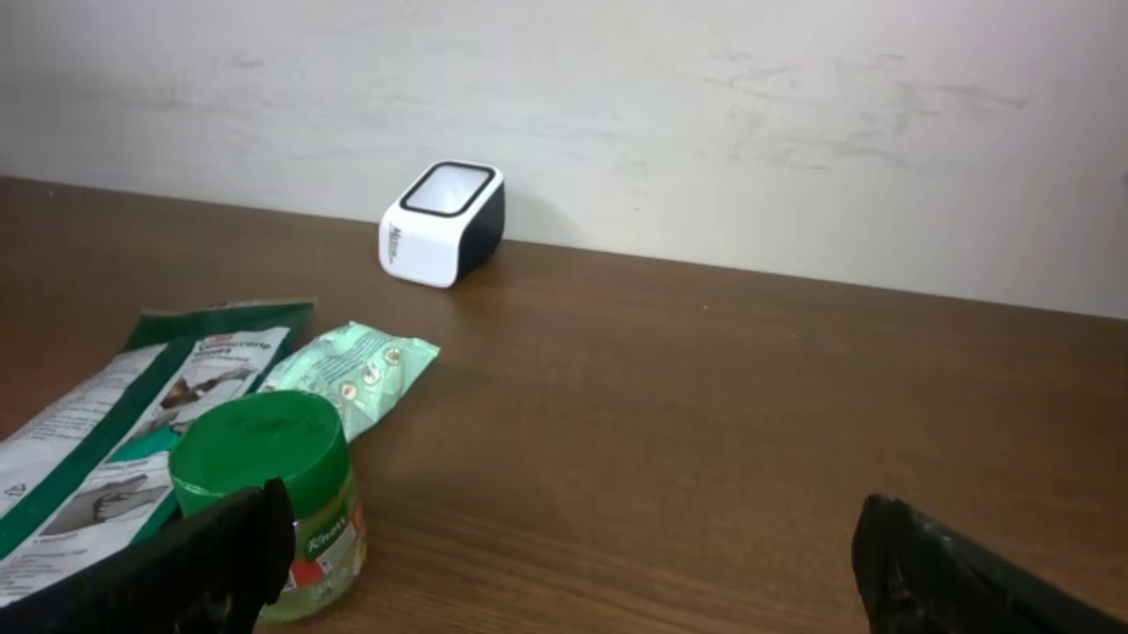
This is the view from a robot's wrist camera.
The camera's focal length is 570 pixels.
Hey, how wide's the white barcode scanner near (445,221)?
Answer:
Probably around 12.2 cm.
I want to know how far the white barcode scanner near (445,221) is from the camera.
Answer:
Approximately 52.7 cm.
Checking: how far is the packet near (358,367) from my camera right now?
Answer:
The depth is 35.3 cm.
